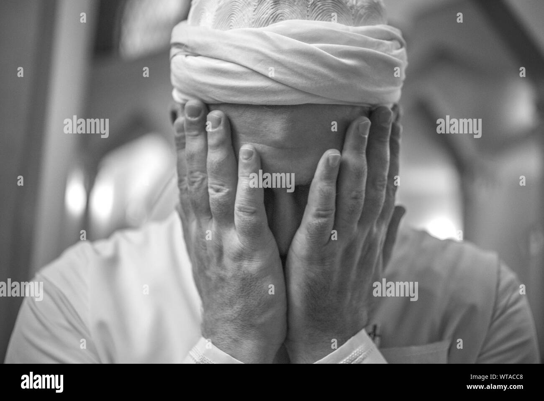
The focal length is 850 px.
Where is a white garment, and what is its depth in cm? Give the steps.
Location: (173, 307)
Endpoints: (24, 303), (527, 307)
Span in the image = sqrt((527 - 24)**2 + (307 - 303)**2) = 503 px
Actual span ~ 47.0 cm
Distance = focal length * actual span / span in the image = 850 * 47.0 / 503 = 79.4 cm
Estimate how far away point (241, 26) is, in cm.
69.8
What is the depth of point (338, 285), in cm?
73.3
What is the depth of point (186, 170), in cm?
74.4
